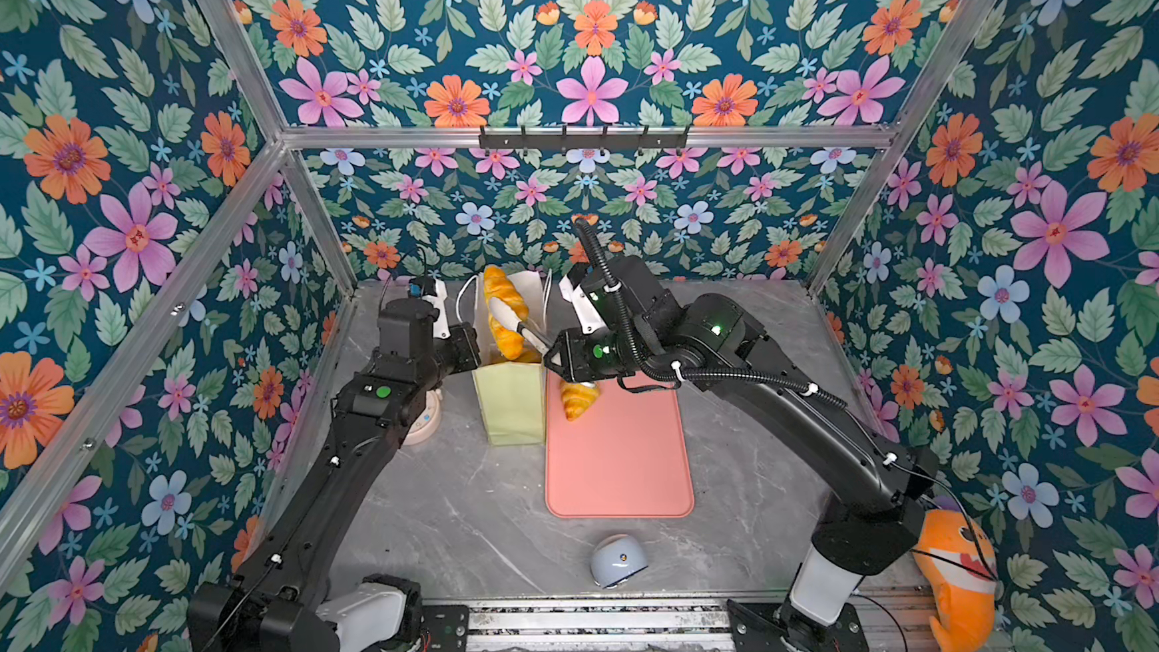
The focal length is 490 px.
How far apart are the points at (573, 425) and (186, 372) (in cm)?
65.7
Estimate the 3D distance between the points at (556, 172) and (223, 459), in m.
0.820
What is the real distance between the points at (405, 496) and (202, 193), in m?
0.614
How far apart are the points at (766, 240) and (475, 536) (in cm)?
91.8
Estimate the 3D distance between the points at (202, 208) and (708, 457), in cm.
98.3
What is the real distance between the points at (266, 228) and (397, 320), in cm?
56.8
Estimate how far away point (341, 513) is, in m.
0.473
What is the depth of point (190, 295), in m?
0.705
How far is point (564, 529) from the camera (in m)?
0.863
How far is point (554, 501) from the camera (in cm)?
87.9
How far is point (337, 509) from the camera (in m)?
0.460
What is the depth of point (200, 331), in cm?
78.3
